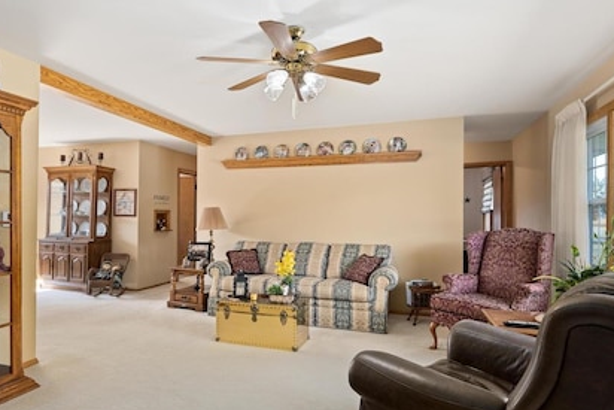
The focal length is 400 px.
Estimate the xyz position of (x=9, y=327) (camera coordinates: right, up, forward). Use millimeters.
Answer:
(-2033, -834, 2488)

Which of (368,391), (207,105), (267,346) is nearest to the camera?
(368,391)

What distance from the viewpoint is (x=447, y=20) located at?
2605 mm

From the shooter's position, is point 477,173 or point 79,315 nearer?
point 79,315

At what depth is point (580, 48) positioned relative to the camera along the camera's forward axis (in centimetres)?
313

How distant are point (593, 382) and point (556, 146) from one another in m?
3.53

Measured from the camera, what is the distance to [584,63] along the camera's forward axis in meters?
3.44

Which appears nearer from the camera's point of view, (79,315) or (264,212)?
(79,315)

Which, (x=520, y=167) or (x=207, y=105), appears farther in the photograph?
(x=520, y=167)

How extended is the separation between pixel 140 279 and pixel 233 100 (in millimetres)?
3727

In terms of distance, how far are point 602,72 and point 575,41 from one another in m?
0.67

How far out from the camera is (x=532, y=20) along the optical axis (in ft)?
8.72

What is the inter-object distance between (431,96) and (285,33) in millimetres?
2365

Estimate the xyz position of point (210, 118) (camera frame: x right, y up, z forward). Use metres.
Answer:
(-1.22, 1.06, 4.89)

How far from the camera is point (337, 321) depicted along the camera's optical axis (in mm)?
4382

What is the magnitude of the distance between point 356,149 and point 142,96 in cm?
276

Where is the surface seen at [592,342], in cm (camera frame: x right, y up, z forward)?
(75, -37, 112)

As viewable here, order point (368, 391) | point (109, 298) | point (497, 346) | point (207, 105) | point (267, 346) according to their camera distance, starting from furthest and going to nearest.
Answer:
point (109, 298) > point (207, 105) > point (267, 346) > point (497, 346) > point (368, 391)

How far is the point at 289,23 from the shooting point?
2517 millimetres

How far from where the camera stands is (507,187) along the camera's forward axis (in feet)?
21.0

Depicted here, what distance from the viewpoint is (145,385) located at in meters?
2.65

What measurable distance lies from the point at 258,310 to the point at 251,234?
2.23 m

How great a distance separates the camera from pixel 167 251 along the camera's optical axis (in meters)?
7.07
